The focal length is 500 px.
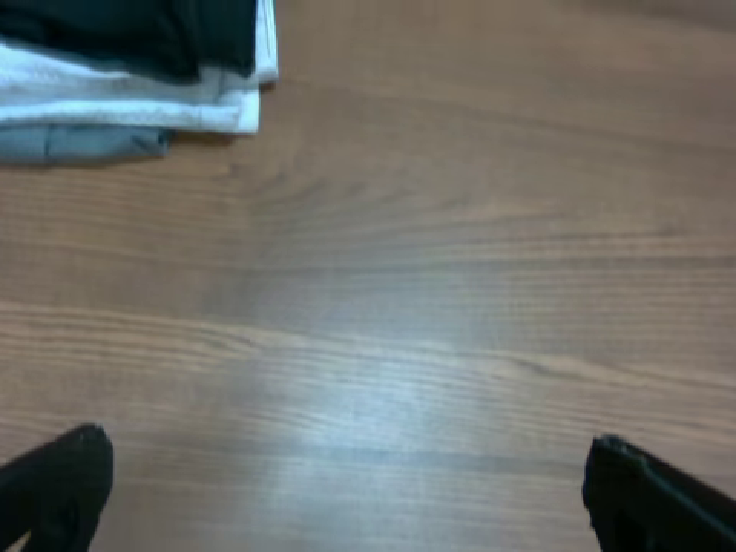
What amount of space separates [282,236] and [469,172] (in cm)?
16.2

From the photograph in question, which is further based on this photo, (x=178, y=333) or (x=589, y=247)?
(x=589, y=247)

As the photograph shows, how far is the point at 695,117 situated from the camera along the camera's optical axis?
478mm

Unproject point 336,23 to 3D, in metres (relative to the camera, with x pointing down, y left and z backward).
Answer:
(-0.225, 0.029, -0.442)

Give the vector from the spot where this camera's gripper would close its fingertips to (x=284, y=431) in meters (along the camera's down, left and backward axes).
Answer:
(0.063, 0.048, -0.212)

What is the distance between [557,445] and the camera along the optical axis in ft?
1.099

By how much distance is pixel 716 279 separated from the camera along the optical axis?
0.411 meters

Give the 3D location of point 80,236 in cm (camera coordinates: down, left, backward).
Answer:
(-2.6, 19.4, -32.8)

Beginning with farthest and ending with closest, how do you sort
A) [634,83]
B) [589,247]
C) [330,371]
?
[634,83] → [589,247] → [330,371]

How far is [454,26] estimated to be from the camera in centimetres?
46.7

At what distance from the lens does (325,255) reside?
0.356 m

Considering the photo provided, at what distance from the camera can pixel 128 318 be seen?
315mm

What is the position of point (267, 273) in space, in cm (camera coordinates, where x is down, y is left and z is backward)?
(-0.2, 7.0, -34.3)

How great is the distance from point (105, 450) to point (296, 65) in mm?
386

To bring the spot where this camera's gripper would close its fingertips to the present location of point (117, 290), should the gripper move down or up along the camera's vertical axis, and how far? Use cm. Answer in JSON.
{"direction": "up", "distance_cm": 2.4}

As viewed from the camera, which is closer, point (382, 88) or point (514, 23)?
point (382, 88)

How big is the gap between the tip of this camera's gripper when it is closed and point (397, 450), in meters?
0.234

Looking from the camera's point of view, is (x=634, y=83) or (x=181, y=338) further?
(x=634, y=83)

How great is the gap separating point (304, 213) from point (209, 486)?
0.192 m

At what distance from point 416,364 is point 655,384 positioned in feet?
0.587

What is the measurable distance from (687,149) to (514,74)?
0.172 metres

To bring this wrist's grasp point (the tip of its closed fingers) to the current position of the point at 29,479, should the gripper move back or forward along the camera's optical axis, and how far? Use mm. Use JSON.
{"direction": "back", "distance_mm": 25}

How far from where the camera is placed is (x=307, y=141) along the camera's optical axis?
1.280ft

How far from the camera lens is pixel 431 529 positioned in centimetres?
30.1

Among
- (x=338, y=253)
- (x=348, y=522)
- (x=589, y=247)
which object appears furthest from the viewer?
(x=589, y=247)

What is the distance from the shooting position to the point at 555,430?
0.339 metres

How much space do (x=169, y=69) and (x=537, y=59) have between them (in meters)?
0.333
